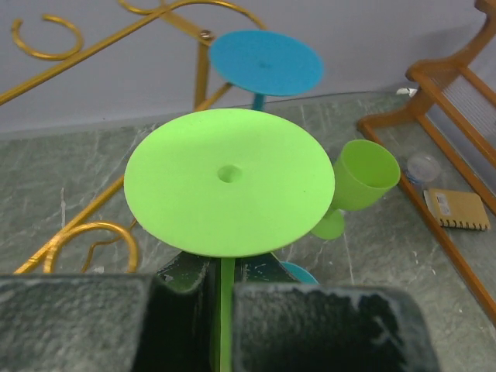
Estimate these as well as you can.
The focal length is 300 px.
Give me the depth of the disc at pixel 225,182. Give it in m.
About 0.110 m.

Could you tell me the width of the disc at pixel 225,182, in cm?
About 7.0 cm.

